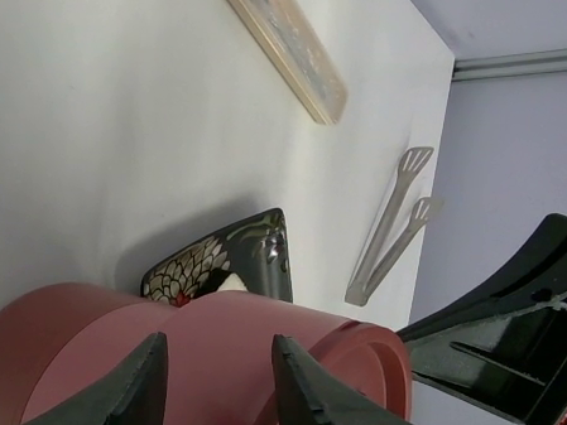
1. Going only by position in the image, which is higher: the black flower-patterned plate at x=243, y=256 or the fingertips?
the black flower-patterned plate at x=243, y=256
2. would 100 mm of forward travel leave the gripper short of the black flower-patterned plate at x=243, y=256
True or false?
true
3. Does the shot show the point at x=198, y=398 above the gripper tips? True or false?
false
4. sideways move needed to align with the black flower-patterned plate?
right 13 mm
